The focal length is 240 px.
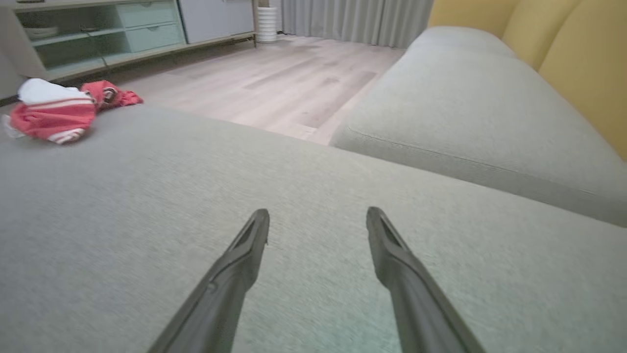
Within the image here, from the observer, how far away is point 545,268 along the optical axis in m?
0.186

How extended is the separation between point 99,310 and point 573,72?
1.264 meters

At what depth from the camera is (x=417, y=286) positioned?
6.8 centimetres

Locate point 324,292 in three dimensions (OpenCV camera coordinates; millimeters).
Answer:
(7, 65, 163)

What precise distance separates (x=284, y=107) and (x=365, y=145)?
3.534ft

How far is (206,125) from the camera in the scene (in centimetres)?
37.4

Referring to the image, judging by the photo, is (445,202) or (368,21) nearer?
(445,202)

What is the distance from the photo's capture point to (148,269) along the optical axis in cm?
17.3

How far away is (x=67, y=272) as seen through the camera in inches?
6.73

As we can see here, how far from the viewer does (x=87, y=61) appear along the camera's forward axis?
1.469 metres

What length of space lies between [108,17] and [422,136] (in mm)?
2164

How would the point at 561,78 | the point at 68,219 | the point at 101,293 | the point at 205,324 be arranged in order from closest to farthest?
the point at 205,324 → the point at 101,293 → the point at 68,219 → the point at 561,78

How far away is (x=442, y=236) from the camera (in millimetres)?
207

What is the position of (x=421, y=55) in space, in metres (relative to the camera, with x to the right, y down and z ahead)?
(0.427, -0.559, 0.942)

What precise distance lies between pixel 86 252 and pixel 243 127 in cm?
25.8

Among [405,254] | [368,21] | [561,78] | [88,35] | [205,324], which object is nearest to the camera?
[205,324]

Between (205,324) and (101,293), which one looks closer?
(205,324)

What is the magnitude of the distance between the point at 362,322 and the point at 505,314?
0.098m

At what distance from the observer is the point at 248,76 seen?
6.123 ft

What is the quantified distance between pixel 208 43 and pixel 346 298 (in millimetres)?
2662

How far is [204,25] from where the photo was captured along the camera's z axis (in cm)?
203.0

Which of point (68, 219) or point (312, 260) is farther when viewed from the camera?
point (68, 219)

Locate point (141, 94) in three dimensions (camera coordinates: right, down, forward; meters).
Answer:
(-1.097, -0.645, 1.502)
